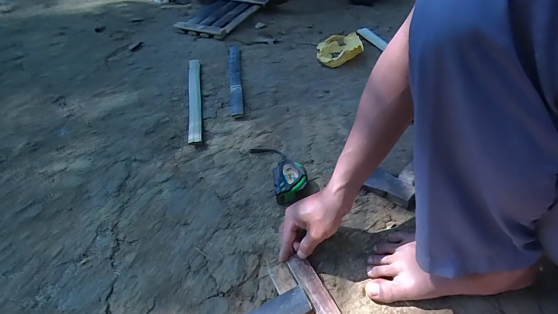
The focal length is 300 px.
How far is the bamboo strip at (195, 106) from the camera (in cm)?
78.8
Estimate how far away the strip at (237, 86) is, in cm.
84.2
